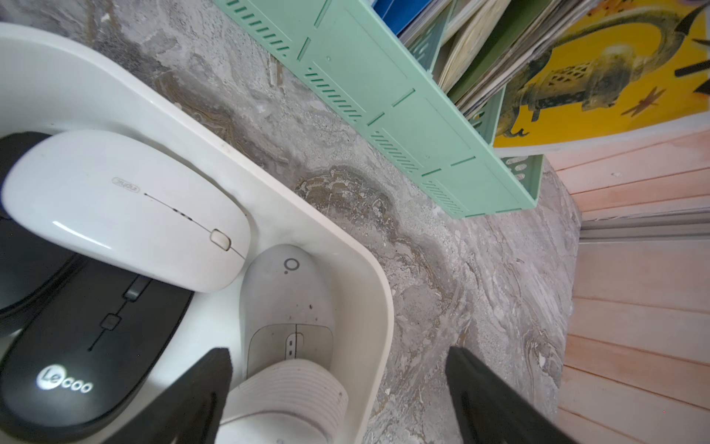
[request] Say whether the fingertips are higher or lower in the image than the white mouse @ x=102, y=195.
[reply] lower
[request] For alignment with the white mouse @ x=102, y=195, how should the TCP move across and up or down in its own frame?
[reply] left 4.5 inches and up 1.8 inches
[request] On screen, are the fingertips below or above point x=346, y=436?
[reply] above
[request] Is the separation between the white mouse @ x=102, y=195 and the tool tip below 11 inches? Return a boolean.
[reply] true
